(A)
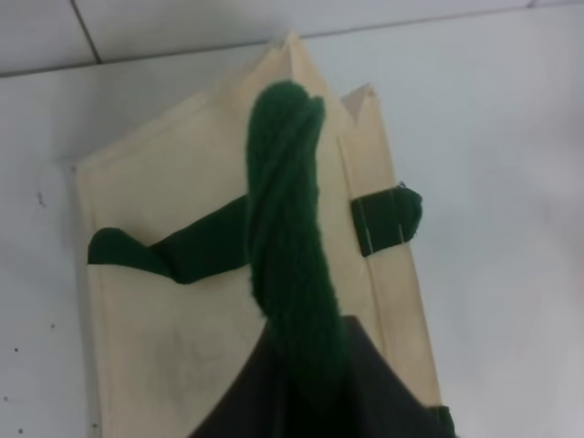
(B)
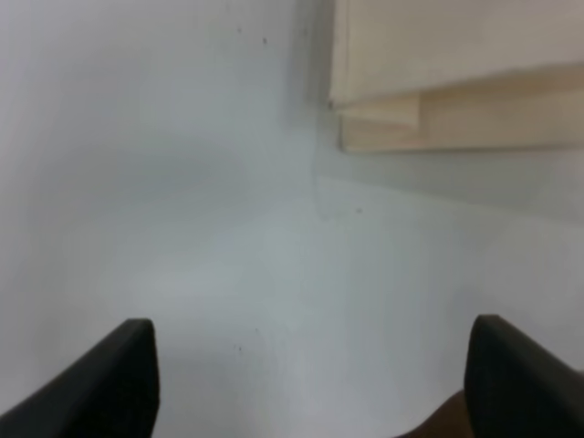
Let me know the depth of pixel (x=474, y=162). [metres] 0.392 meters from the camera.
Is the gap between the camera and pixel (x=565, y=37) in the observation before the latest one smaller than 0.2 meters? nope
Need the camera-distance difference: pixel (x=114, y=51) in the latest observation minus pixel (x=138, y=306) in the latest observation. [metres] 0.081 meters behind.
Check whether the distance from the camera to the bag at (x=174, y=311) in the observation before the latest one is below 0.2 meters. nope
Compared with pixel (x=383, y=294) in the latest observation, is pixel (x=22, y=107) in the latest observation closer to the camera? nope
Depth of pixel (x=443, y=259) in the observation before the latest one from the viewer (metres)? That's 0.453 meters.
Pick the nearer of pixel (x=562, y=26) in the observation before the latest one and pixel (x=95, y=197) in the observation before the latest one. Pixel (x=95, y=197) in the observation before the latest one, it seems.
